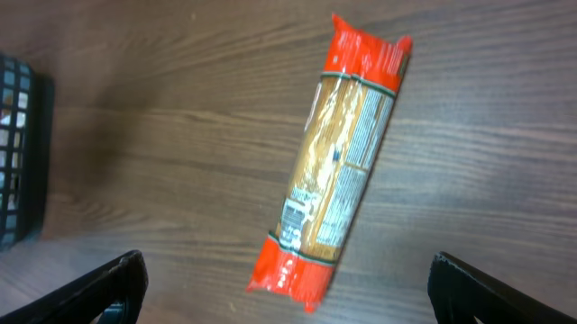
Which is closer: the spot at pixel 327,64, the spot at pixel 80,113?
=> the spot at pixel 327,64
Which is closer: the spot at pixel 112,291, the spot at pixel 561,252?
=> the spot at pixel 112,291
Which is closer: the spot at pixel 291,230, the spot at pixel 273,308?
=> the spot at pixel 291,230
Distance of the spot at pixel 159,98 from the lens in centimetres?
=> approximately 45.8 cm
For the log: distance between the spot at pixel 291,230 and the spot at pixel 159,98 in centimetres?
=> approximately 31.3 cm
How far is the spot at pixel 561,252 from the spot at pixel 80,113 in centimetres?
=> approximately 70.2 cm
